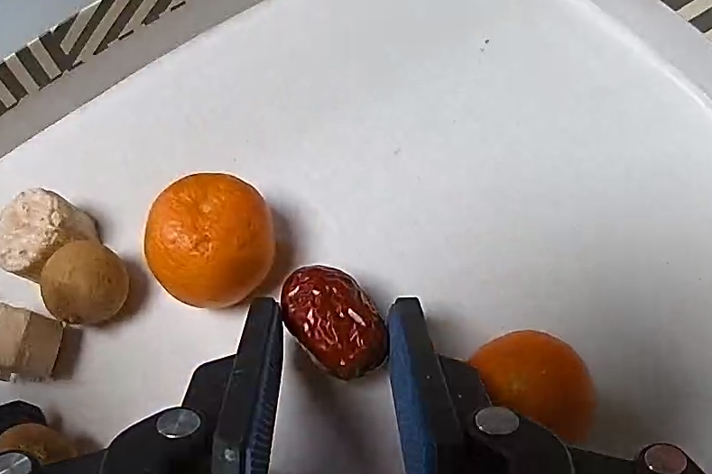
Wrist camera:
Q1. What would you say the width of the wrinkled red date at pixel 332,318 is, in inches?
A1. ~0.7 inches

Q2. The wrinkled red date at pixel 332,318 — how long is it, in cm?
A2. ~2.9 centimeters

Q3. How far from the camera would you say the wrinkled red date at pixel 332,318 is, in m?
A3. ~0.122 meters

